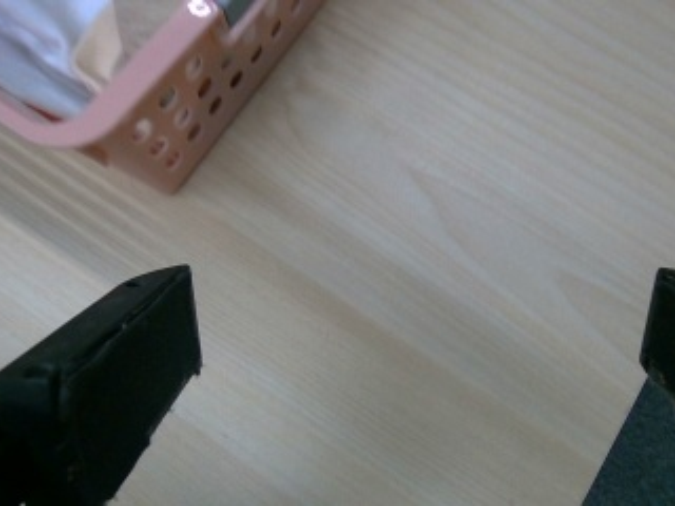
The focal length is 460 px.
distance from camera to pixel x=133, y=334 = 71 mm
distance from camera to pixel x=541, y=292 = 204 mm
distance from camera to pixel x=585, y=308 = 202 mm
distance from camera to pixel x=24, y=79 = 217 mm
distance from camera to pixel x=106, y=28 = 219 mm
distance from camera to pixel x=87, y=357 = 62 mm
